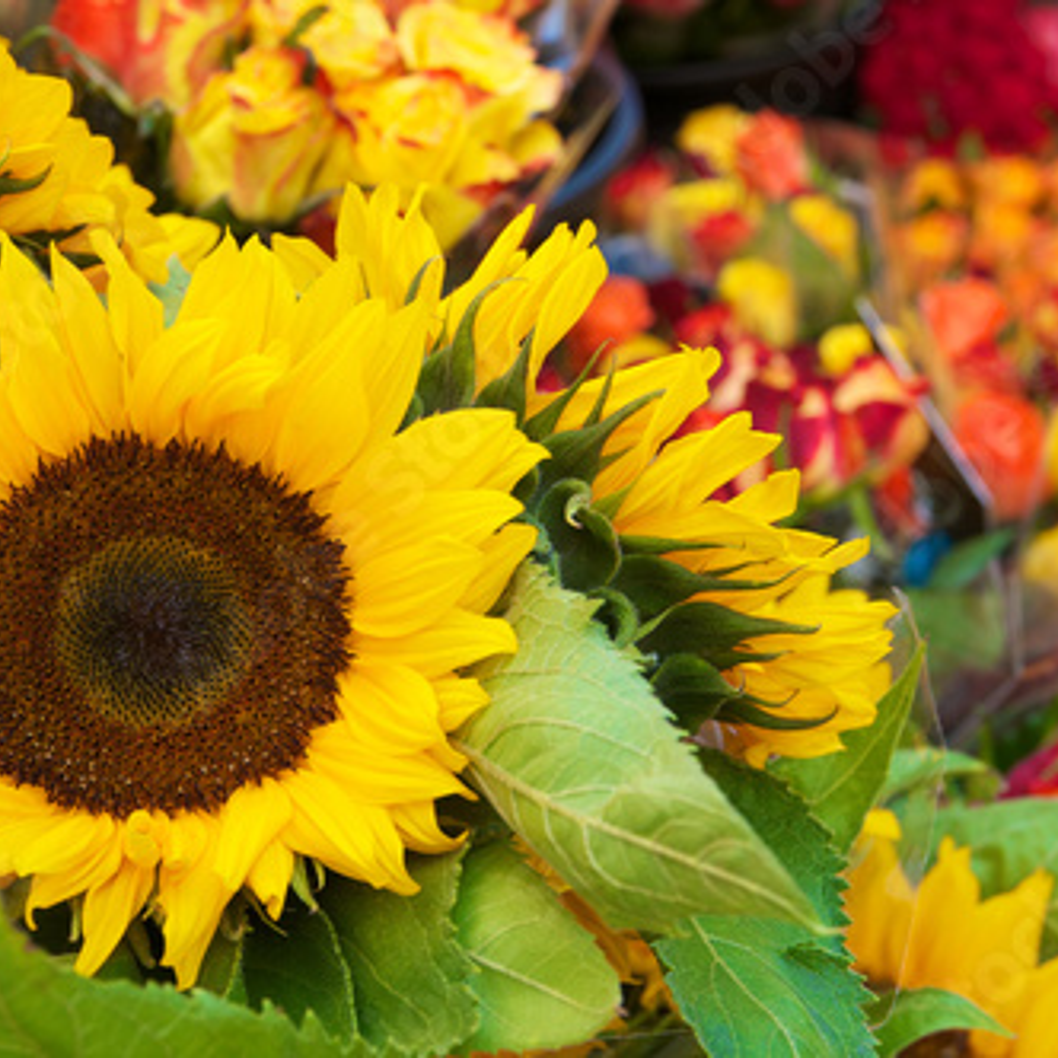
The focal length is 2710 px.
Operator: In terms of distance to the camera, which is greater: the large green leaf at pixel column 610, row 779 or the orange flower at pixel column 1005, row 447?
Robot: The orange flower, by depth.
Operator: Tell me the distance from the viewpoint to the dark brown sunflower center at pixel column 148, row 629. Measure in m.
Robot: I'd estimate 0.554 m.
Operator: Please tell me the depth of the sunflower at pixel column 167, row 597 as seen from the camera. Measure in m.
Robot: Its depth is about 0.557 m.
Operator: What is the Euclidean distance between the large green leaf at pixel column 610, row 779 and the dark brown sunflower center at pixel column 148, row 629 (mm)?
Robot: Close to 107 mm.
